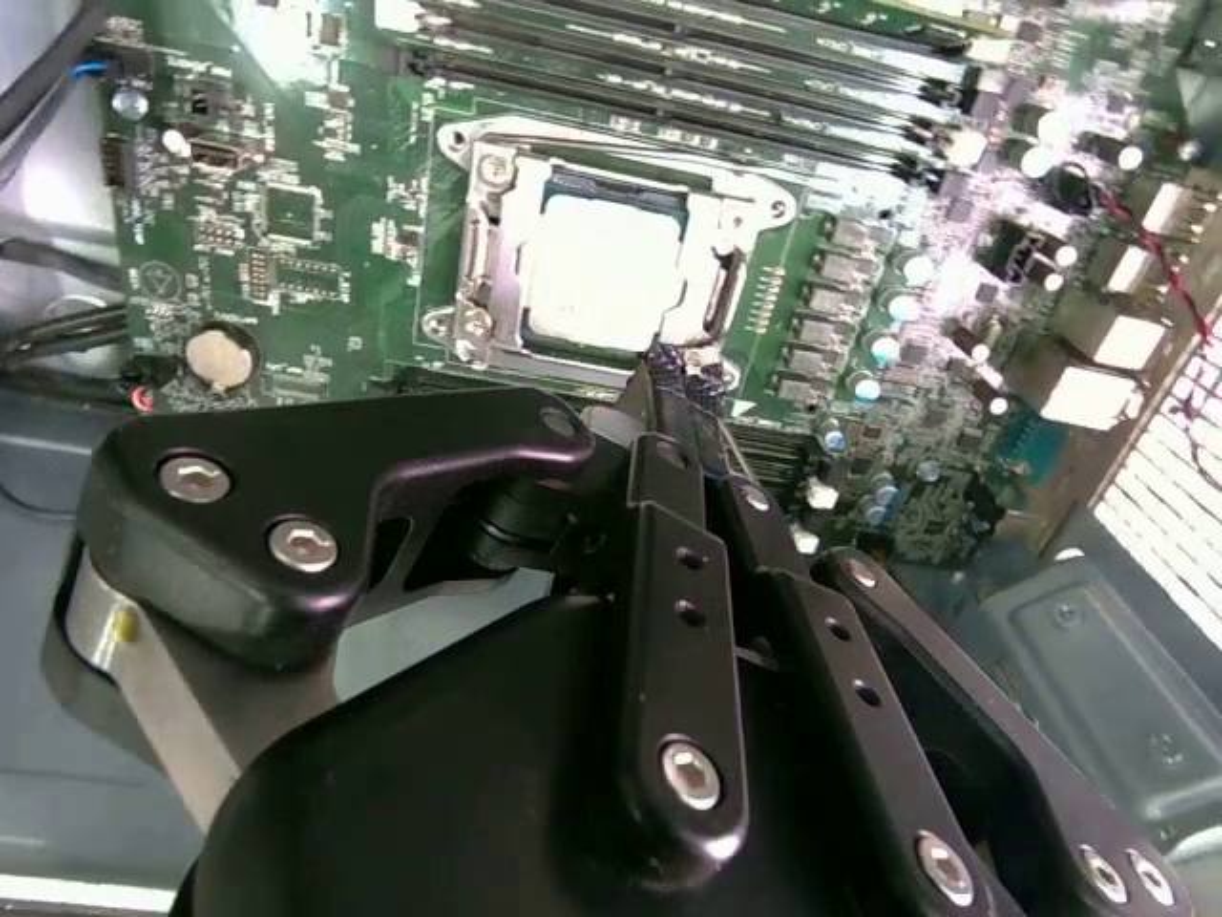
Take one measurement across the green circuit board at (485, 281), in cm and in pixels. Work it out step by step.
Real size ≈ 29.5 cm
Edge pixels: (128, 281), (1098, 281)
Size in pixels = 1098 - 128 = 970 px
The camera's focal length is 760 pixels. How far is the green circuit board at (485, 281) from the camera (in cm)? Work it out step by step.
Distance = focal length × real size / size in pixels = 760 × 29.5 / 970 = 23.1 cm
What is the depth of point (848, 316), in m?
0.237
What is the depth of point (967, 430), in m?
0.261
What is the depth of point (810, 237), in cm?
22.6
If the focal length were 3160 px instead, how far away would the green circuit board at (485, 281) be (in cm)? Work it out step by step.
Distance = focal length × real size / size in pixels = 3160 × 29.5 / 970 = 96.1 cm
